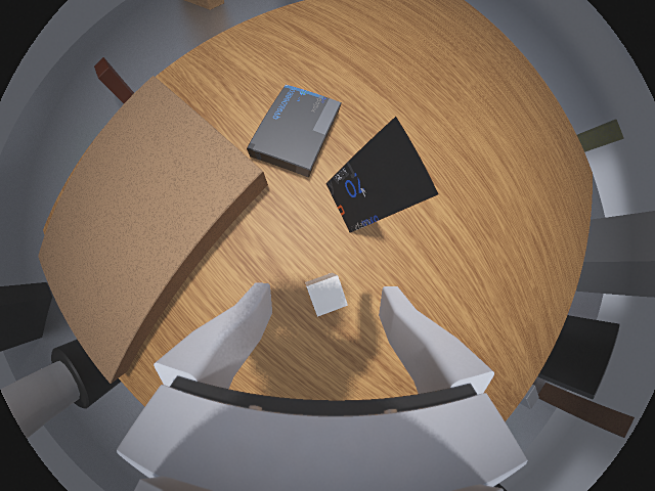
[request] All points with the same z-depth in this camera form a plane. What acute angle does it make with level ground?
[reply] Around 9°
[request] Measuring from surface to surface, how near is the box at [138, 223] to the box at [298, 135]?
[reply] Around 0.7 cm
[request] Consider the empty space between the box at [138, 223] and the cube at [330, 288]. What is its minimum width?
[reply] Around 7.5 cm
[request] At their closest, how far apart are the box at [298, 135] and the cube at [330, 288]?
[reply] Around 8.0 cm
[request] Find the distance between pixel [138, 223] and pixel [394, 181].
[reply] Around 18.0 cm
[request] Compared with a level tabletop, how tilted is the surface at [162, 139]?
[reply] Around 0°
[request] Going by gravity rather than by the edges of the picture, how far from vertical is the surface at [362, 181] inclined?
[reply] Around 17°
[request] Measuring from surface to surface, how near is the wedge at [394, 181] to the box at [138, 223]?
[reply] Around 4.7 cm
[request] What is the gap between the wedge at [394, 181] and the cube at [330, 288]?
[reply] Around 3.5 cm
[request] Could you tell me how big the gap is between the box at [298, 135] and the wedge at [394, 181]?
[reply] Around 1.5 cm
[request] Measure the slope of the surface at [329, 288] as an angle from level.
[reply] Around 0°
